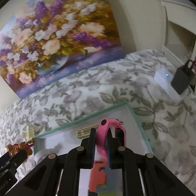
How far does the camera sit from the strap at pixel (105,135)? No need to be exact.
9cm
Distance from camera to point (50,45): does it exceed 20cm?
yes
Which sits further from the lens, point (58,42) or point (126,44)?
point (126,44)
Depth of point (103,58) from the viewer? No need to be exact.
33cm
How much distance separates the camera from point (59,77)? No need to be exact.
36cm
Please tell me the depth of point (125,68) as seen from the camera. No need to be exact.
30cm
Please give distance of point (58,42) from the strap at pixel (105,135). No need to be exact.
33cm
